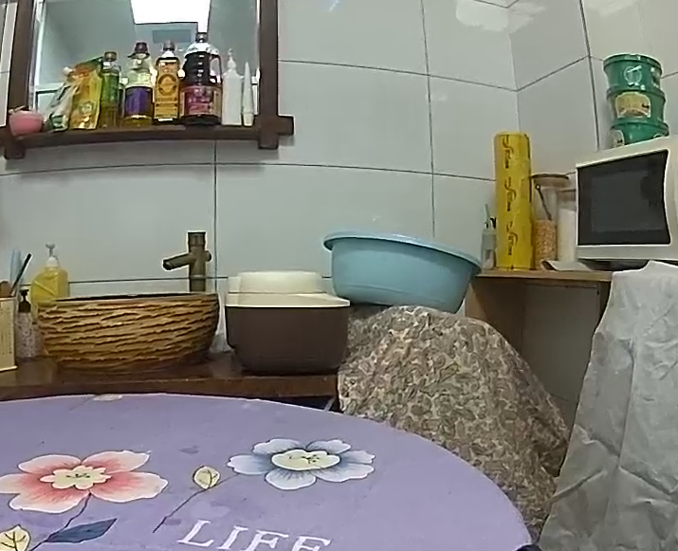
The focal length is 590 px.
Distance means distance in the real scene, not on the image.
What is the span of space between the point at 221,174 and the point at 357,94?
438 millimetres

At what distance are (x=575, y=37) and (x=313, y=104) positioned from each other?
0.734 meters

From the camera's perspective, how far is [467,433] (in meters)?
1.076

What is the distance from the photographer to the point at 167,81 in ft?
4.410

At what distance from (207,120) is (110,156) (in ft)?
0.889

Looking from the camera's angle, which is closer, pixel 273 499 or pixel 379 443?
pixel 273 499

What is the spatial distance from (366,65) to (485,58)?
0.384 m

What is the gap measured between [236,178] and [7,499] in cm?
116.6

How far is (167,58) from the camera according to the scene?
1363 mm

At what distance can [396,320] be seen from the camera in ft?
3.711

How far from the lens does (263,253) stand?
1489 millimetres

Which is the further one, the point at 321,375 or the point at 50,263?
the point at 50,263

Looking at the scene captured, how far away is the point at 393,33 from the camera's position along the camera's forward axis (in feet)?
5.211

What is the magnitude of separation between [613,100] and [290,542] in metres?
1.245

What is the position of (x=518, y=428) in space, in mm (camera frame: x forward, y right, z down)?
(1145, 379, 302)

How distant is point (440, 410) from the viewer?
107.7 cm

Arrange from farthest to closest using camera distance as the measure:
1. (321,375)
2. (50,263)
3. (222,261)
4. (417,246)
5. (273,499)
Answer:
(222,261) → (50,263) → (417,246) → (321,375) → (273,499)

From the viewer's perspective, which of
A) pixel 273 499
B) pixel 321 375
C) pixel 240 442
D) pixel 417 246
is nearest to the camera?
pixel 273 499

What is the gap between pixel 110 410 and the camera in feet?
2.341

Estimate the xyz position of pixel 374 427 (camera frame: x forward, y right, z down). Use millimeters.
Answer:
(659, 42, 174)

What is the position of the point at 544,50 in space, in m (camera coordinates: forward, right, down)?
(1.515, 0.592, -0.660)

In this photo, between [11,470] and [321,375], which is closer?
[11,470]

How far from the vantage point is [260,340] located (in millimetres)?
1017
